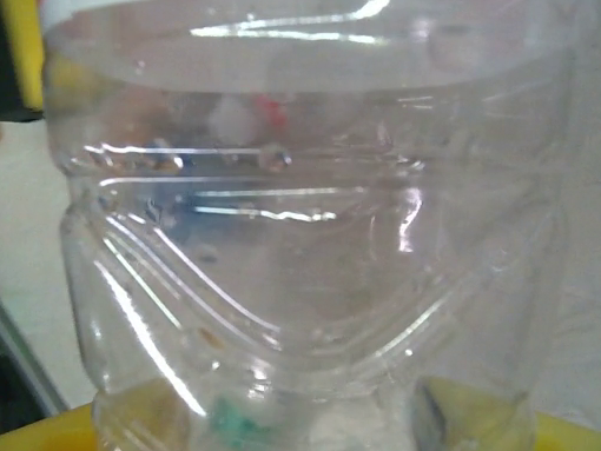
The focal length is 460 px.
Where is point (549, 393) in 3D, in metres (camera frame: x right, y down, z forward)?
(0.113, 0.076, 0.209)

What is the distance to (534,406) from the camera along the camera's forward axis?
0.21 metres

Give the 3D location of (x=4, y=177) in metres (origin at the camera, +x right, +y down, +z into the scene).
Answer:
(-0.299, -0.049, 0.459)

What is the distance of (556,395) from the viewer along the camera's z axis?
0.682 ft

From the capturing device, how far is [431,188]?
0.571ft

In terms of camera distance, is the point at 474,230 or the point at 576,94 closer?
the point at 474,230

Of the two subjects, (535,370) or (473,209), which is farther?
(535,370)

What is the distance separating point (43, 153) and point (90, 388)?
224mm

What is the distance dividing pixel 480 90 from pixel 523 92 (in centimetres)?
1.5

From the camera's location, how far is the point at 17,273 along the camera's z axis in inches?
16.65

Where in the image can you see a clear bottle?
(309, 240)

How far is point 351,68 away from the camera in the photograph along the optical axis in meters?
0.18

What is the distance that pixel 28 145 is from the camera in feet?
1.46

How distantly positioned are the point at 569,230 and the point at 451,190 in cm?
8.2

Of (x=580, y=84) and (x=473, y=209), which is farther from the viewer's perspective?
(x=580, y=84)

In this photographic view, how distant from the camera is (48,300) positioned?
39.4 cm

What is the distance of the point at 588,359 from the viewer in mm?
204

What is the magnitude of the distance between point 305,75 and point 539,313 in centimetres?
15.1
